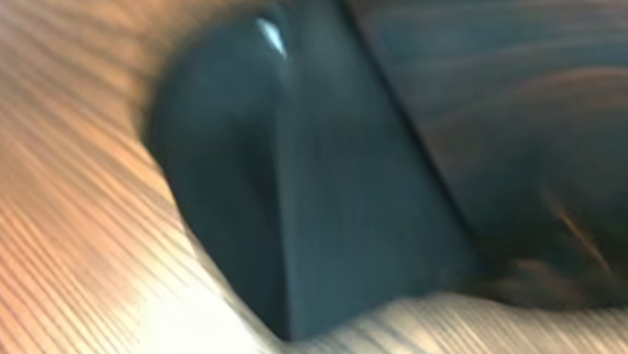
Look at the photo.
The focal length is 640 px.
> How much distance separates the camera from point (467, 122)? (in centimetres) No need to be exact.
~28 cm
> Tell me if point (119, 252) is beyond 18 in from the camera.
no
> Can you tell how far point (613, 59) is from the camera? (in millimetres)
~257 mm
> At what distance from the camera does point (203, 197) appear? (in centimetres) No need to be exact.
~32 cm
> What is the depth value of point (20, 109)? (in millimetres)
~359 mm
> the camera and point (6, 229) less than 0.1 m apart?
no
